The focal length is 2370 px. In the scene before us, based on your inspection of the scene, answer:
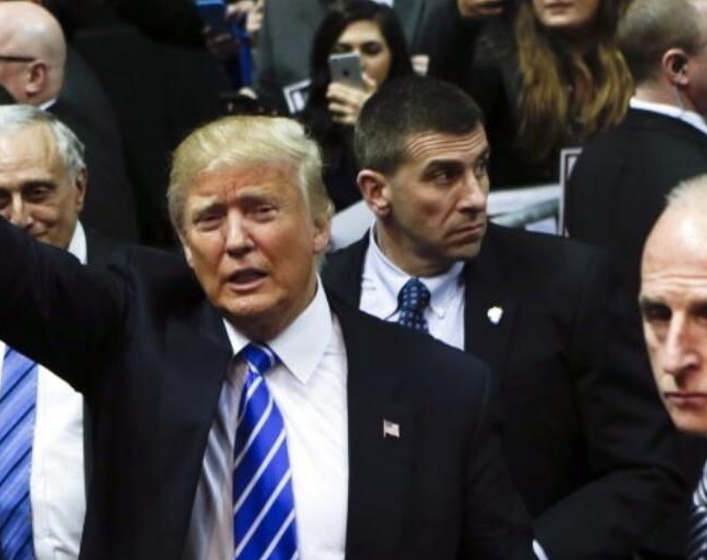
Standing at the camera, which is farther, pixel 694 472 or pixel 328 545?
pixel 694 472

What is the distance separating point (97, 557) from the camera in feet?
13.8

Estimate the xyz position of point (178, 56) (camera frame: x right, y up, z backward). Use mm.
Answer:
(-716, 917, -9725)

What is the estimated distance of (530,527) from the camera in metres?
4.42

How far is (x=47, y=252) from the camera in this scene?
3929 millimetres

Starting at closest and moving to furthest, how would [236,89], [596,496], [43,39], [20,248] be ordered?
[20,248], [596,496], [43,39], [236,89]

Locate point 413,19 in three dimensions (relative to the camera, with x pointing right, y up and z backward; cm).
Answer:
(20, 88, -803)

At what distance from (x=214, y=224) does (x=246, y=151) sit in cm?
15

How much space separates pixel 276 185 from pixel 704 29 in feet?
6.93

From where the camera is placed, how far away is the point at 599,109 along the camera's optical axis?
22.5ft

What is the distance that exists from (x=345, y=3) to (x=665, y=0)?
4.96ft

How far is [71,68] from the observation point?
300 inches

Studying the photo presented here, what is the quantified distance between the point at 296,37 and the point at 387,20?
119cm

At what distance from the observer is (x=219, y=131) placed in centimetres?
426

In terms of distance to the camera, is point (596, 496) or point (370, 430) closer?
point (370, 430)

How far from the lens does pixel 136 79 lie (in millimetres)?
9557

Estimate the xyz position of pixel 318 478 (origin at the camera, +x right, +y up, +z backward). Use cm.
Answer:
(-6, -35, -415)

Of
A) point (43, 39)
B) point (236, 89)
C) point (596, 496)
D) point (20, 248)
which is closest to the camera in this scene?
point (20, 248)

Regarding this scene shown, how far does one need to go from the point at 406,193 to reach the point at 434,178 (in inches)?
2.7

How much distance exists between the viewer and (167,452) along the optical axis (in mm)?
4098

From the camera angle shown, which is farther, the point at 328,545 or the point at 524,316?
the point at 524,316

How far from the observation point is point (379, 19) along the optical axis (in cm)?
719

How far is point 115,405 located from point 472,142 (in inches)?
58.0
